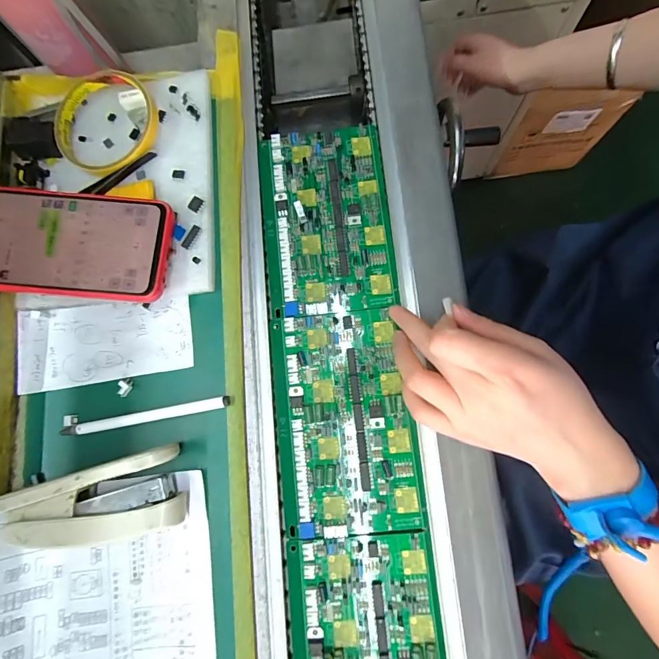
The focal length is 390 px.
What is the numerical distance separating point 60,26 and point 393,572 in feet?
1.761

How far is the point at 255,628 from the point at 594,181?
48.71 inches

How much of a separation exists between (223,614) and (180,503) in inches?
3.05

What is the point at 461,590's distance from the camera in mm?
247

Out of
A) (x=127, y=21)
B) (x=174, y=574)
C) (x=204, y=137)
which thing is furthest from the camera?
(x=127, y=21)

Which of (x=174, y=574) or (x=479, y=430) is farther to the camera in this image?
(x=174, y=574)

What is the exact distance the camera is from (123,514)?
0.817ft

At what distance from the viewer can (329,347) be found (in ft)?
0.957

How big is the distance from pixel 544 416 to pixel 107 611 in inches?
12.09

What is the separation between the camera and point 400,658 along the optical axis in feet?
0.816

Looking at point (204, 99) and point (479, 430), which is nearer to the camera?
point (479, 430)

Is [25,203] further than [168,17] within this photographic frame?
No

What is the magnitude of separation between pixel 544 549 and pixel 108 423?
405 millimetres

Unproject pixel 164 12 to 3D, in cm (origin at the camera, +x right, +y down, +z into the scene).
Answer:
(-22.8, -43.7, 53.5)

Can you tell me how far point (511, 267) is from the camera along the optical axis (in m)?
0.430

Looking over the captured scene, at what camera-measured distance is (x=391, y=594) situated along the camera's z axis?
25.7cm

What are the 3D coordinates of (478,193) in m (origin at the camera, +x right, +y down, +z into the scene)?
(0.432, -0.394, 1.128)

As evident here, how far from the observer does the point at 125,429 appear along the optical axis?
280 mm

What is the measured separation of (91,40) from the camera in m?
0.377

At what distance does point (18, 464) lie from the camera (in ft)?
0.935

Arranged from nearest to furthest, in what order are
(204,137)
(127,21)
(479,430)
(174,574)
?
(479,430)
(174,574)
(204,137)
(127,21)

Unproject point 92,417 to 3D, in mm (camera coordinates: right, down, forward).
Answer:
(-174, 65, 284)

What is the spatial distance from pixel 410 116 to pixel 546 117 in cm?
76.3
